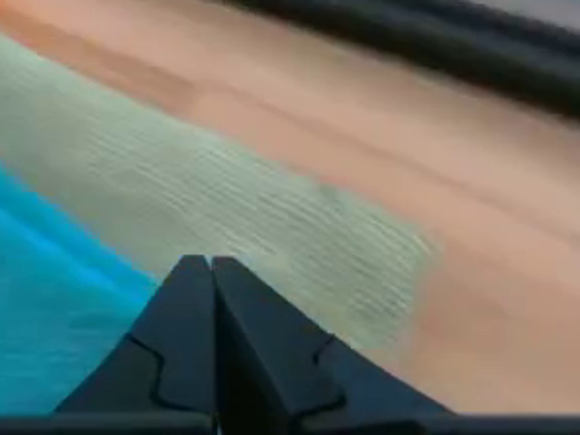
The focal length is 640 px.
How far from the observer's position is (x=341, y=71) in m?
0.228

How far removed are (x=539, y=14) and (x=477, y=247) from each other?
0.245ft

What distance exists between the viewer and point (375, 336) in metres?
0.153

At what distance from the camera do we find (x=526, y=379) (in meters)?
0.175

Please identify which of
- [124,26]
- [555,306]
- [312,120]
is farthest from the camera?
[124,26]

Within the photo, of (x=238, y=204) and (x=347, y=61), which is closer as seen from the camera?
(x=238, y=204)

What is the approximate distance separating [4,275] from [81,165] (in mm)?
35

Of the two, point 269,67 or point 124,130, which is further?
point 269,67

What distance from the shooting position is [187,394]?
62mm

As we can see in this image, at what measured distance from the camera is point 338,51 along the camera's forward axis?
0.760 ft

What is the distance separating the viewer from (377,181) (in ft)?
0.678

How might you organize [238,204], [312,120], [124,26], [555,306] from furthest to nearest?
1. [124,26]
2. [312,120]
3. [555,306]
4. [238,204]

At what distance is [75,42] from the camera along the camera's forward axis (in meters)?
0.258

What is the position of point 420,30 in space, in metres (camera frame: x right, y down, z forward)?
(0.040, -0.060, 0.211)

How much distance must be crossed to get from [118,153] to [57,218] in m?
0.023

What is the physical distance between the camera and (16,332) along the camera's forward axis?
0.144 meters

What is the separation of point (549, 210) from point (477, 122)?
0.035 metres

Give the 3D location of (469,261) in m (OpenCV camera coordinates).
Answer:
(0.048, 0.012, 0.191)

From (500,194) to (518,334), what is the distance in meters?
0.041

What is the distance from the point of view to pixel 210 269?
101 mm

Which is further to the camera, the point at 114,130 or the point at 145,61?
the point at 145,61

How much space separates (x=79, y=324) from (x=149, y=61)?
13.4cm

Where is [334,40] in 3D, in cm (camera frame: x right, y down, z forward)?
(1.5, -6.4, 23.4)
